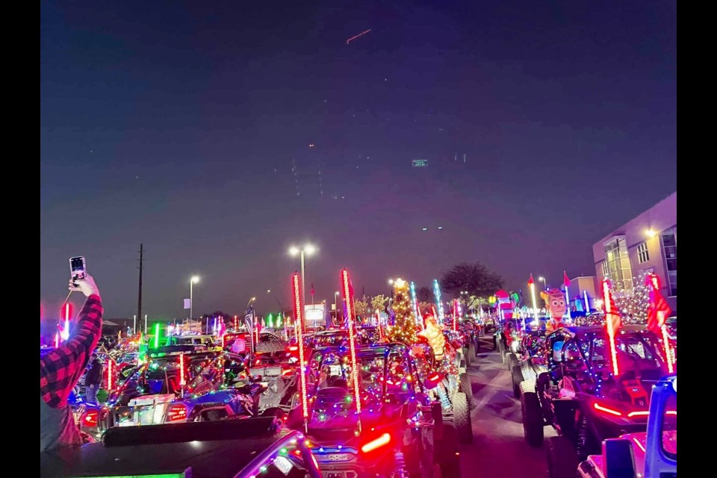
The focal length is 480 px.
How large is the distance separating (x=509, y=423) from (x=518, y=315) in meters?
46.3

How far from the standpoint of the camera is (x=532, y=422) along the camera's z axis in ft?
27.7

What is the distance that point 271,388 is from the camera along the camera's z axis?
40.0 feet

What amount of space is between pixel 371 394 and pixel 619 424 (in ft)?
11.6

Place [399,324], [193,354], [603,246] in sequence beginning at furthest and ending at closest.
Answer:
[603,246] > [399,324] > [193,354]

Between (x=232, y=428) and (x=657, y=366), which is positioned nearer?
(x=232, y=428)

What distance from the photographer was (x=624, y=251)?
57.3 m

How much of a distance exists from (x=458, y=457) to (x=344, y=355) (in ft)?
7.68

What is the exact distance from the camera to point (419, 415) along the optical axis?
654cm

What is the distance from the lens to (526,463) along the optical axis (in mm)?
7645

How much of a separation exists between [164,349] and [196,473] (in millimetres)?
9777

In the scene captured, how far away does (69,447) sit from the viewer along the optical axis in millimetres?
2828

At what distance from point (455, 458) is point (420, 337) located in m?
9.50

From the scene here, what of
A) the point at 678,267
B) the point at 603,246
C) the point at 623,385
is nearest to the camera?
the point at 678,267

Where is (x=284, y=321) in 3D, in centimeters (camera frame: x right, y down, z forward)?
(-1162, 1290, 7544)

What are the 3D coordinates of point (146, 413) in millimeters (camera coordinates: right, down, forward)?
(-3964, 3253, 9000)

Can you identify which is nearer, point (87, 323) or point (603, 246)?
point (87, 323)

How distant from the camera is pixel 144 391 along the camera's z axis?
10688 millimetres

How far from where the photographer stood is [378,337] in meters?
24.5

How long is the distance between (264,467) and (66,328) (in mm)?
16670

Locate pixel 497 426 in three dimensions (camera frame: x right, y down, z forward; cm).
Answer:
(297, 400, 1030)

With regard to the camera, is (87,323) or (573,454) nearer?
(87,323)

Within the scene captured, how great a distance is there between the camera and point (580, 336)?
344 inches
